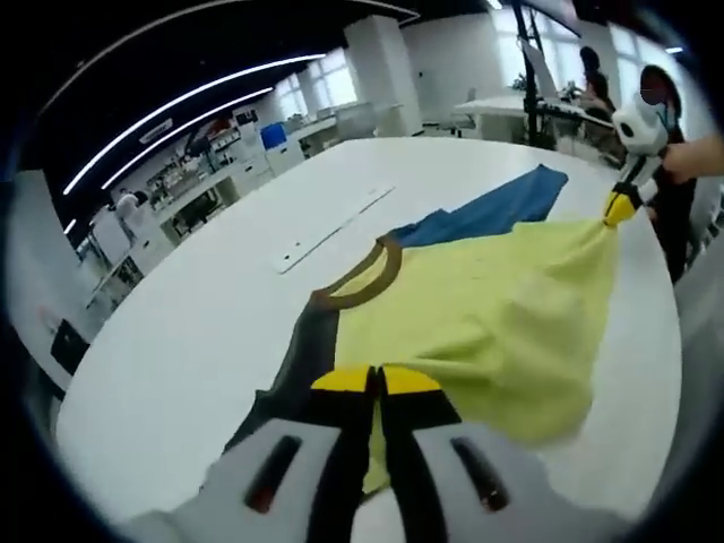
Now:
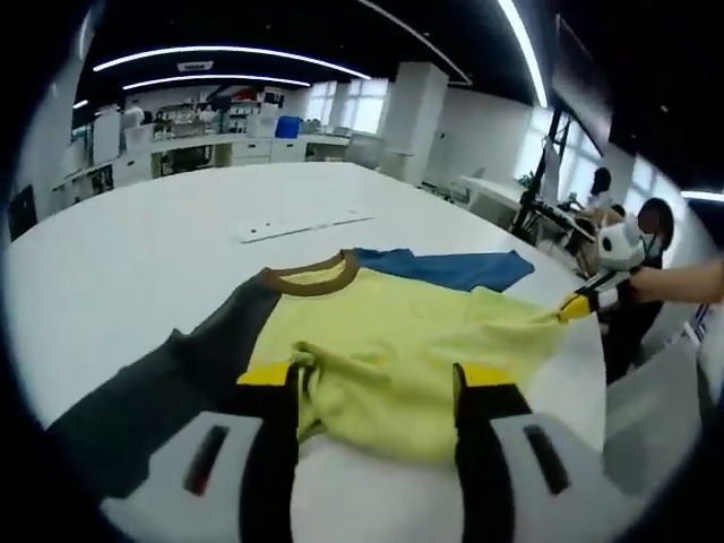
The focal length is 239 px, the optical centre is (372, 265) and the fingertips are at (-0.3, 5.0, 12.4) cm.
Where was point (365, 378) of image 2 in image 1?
[459, 370]
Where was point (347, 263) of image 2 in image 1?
[389, 250]
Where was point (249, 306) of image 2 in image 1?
[314, 336]
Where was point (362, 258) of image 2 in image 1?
[401, 238]
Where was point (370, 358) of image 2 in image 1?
[453, 344]
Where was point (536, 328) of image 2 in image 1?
[592, 247]
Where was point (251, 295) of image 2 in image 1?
[312, 325]
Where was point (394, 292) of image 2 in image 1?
[444, 262]
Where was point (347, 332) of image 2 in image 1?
[416, 324]
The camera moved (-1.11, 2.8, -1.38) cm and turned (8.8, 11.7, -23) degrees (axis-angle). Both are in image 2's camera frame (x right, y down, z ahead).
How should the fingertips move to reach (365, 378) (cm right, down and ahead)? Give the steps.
Match in image 1: (459, 370)
Lens distortion: too large to triangulate
Depth by eye ≈ 16.8 cm
Right of the camera ≈ -0.5 cm
Down from the camera ≈ 8.6 cm
From the fingertips = (right, down, depth) − fingertips = (-0.5, 8.6, 16.8) − (-0.3, 5.0, 12.4) = (-0.2, 3.6, 4.4) cm
Would the fingertips close on that exact spot? no
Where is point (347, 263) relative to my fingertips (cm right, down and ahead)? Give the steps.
Match in image 1: (389, 250)
Lens distortion: small
Corrected for the turn = (389, 250) rotated by (-8.8, -11.7, 23) degrees = (338, 284)
Shift in y = 284 − 263 = 21 px
Pixels from centre = 284 − 265 = 19 px
Depth = (focal length × move down − pixels from centre × move ahead) / shift = (239 × 2.8 − 19 × (-1.38)) / 21 = (669.2 − (-26.22)) / 21 = 695.42 / 21 = 33.1 cm
Right of the camera = (x − centre x) × depth / focal length = (347 − 372) × 33.1 / 239 = -3.5 cm
Down from the camera = (y − centre y) × depth / focal length = (263 − 265) × 33.1 / 239 = -0.3 cm
From the fingertips = (right, down, depth) − fingertips = (-3.5, -0.3, 33.1) − (-0.3, 5.0, 12.4) = (-3.2, -5.3, 20.7) cm
Would the fingertips close on that exact spot? no
